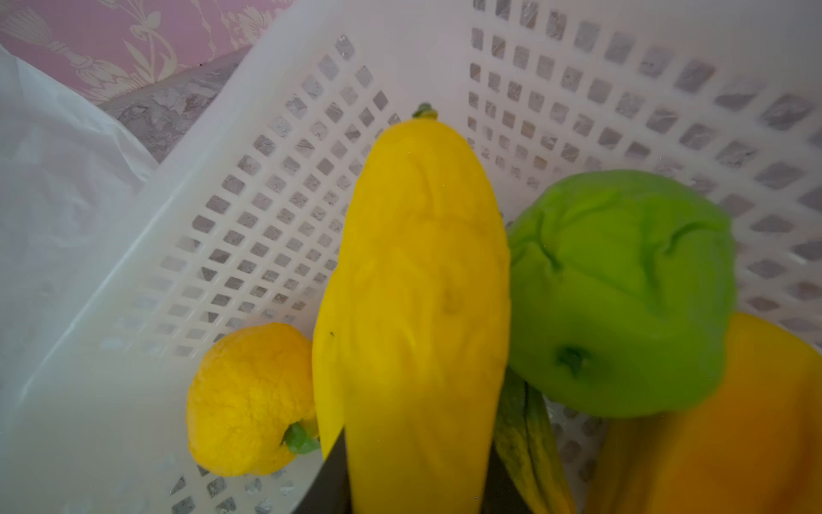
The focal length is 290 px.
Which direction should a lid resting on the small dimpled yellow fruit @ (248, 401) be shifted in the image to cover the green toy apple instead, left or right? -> Right
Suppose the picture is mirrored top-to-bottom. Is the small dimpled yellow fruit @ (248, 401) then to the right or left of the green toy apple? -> Left
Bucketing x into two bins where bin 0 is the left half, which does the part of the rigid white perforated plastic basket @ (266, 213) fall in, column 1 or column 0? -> Column 0
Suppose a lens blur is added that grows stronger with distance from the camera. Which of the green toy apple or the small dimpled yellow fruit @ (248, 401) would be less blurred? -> The green toy apple
